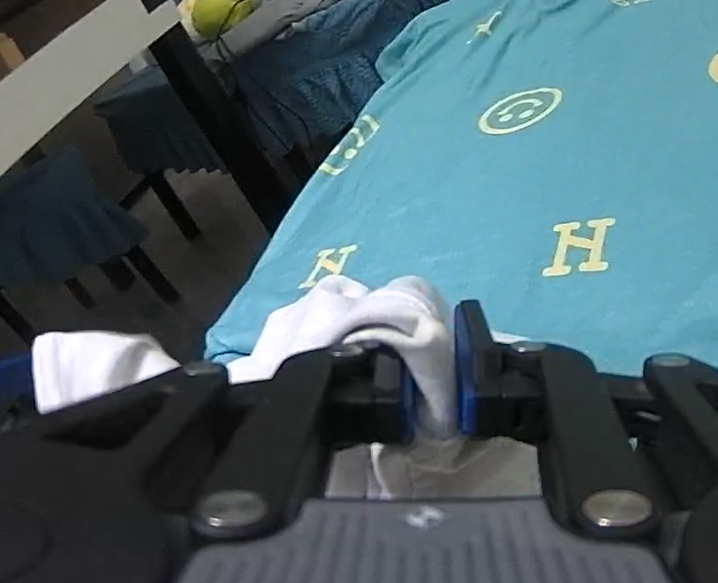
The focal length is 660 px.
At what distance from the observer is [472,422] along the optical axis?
100 mm

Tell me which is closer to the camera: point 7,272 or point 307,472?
point 307,472

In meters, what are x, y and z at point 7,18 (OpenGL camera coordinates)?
(-0.495, 0.345, -0.752)

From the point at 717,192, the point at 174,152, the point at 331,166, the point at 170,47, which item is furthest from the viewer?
the point at 174,152

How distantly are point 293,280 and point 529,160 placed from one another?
0.22 m

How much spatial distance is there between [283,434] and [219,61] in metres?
1.20

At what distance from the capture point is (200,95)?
3.090ft

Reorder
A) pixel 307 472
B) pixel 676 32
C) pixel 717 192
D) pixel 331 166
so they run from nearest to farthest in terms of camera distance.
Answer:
pixel 307 472
pixel 717 192
pixel 676 32
pixel 331 166

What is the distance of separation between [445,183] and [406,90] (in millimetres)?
219

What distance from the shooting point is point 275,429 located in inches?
3.11

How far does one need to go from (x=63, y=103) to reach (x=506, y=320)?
0.63 m

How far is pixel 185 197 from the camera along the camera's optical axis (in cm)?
182.6

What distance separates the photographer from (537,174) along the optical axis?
0.49m

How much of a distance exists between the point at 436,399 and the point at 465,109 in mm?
547

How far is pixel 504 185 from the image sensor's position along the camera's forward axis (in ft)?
1.65

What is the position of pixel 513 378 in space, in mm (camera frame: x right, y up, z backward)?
(24, -14, -101)

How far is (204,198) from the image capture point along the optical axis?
5.838ft

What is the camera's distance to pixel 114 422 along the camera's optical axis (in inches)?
3.22

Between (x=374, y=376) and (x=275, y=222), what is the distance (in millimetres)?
1015

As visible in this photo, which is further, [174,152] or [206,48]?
[174,152]

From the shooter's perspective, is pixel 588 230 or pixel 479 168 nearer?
pixel 588 230

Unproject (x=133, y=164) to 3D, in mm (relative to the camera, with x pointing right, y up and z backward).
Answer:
(-551, 290, -1510)

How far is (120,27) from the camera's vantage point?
2.629 feet
